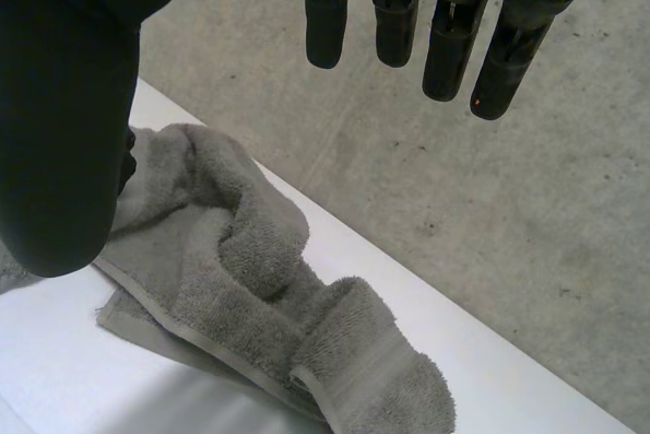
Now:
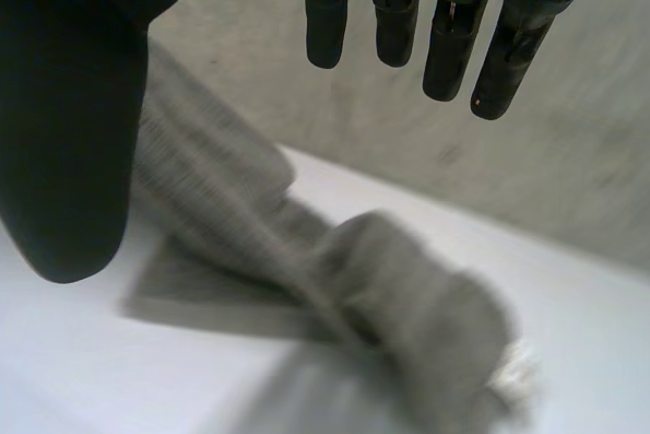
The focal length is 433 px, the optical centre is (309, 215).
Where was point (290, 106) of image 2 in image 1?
[293, 141]
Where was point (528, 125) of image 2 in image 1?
[507, 221]
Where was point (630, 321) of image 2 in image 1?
[556, 429]
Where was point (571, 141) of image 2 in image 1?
[542, 247]
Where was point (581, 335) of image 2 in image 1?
[511, 432]
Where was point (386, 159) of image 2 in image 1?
[370, 215]
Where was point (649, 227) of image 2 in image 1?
[591, 343]
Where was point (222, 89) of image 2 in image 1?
[232, 105]
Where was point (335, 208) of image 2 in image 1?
[313, 252]
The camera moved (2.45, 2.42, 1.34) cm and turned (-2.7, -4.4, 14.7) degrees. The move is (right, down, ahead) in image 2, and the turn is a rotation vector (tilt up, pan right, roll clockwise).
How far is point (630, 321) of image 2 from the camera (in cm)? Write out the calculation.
In image 1: (556, 429)
Lens distortion: small
Without the rotation = (556, 429) rotated by (2.7, 4.4, -14.7) degrees = (643, 339)
Disparity in y = 339 − 321 = 18 px
Pixels from centre = 339 − 215 = 124 px
Depth = (focal length × move down − pixels from centre × move ahead) ÷ disparity = (433 × 2.42 − 124 × 1.34) ÷ 18 = (1047.86 − 166.16) ÷ 18 = 881.7 ÷ 18 = 49.0 cm
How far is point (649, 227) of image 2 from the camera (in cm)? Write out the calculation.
In image 1: (591, 343)
Lens distortion: small
Without the rotation = (591, 343) rotated by (2.7, 4.4, -14.7) degrees = (660, 245)
Disparity in y = 245 − 227 = 18 px
Pixels from centre = 245 − 215 = 30 px
Depth = (focal length × move down − pixels from centre × move ahead) ÷ disparity = (433 × 2.42 − 30 × 1.34) ÷ 18 = (1047.86 − 40.2) ÷ 18 = 1007.66 ÷ 18 = 56.0 cm
